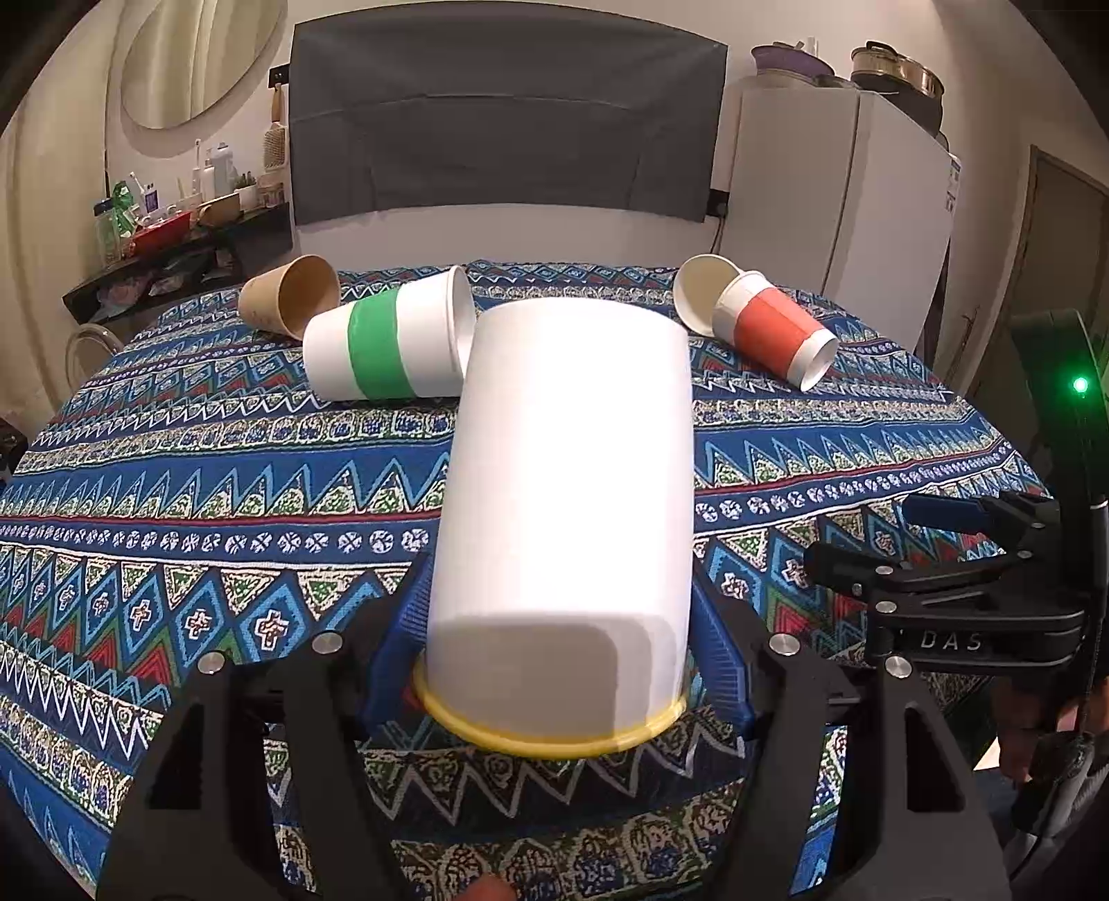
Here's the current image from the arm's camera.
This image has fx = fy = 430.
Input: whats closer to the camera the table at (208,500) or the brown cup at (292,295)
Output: the table
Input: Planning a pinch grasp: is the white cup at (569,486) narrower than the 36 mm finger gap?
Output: nope
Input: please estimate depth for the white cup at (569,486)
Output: 88 mm
